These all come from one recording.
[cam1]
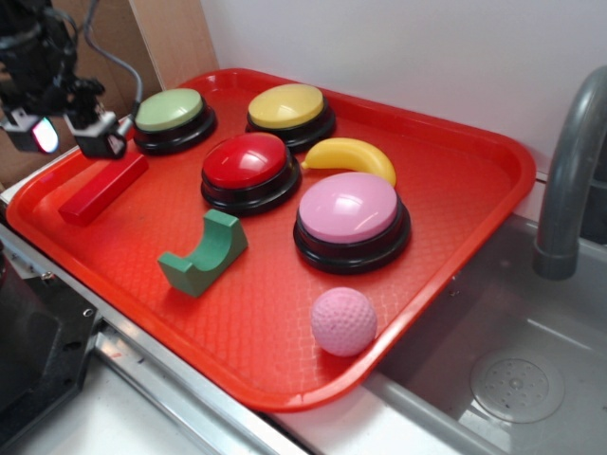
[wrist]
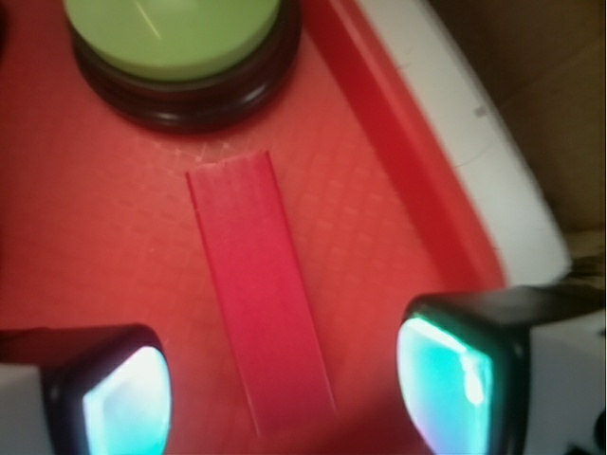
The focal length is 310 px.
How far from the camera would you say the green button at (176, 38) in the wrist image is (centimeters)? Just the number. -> 9.3
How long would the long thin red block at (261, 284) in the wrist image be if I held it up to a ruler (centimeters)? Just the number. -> 9.2
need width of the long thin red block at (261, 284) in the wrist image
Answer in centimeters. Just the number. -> 2.9
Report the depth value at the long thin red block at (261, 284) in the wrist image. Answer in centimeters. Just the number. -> 10.3
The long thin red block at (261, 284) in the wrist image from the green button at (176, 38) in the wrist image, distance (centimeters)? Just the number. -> 8.2
